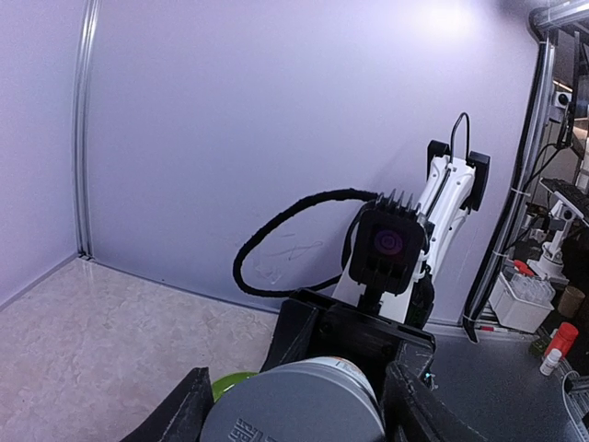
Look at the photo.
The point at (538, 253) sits 108.8 cm from the camera.
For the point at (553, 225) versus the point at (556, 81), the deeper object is the point at (553, 225).
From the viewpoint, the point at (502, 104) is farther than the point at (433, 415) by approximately 48.4 cm.
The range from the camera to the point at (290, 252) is 71.2 cm.
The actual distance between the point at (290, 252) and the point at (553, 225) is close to 65.1 cm.
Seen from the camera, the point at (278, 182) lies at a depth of 66.4 cm.
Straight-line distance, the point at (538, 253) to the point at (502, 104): 88.5 cm.
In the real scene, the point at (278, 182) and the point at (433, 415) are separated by 61.9 cm, point to point.
